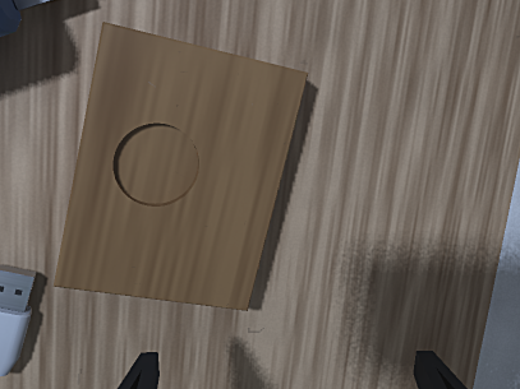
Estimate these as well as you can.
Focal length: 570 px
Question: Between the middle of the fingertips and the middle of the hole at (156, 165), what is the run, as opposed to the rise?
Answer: roughly 4.4 cm

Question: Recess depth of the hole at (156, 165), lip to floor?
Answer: roughly 0.3 cm

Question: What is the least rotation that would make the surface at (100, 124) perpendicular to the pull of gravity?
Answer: roughly 0°

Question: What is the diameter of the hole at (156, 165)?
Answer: roughly 2.5 cm

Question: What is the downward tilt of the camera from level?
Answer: roughly 69°

